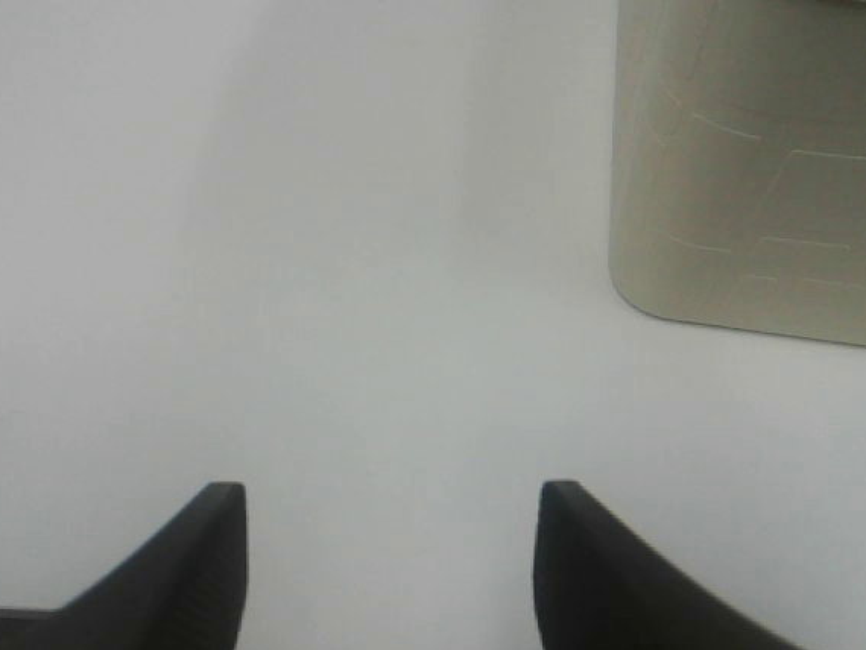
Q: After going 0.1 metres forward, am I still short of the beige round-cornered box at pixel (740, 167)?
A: Yep.
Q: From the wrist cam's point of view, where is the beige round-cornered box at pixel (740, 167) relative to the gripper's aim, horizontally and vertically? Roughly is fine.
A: Right 0.13 metres, up 0.03 metres.
